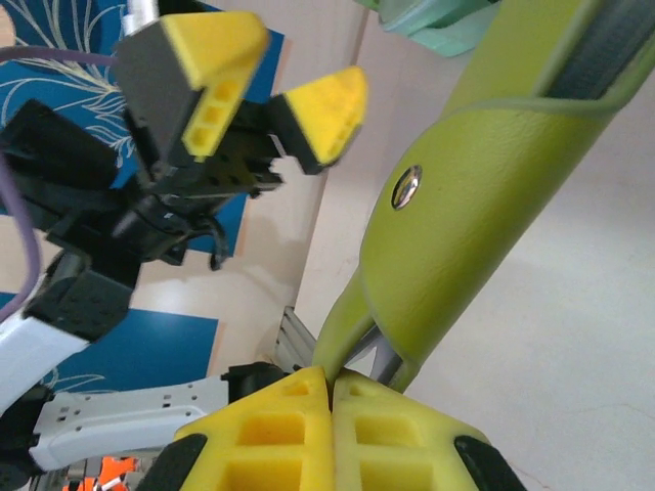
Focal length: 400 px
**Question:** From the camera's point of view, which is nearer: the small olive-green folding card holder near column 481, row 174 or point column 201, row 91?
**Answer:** The small olive-green folding card holder near column 481, row 174 is in front.

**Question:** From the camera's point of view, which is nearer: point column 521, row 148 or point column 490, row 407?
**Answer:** Point column 521, row 148 is in front.

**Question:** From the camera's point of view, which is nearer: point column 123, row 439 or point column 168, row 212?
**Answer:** Point column 168, row 212 is in front.

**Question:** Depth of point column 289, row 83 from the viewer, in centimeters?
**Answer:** 73.0 cm from the camera.

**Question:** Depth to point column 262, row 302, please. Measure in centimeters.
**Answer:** Its depth is about 78.1 cm.

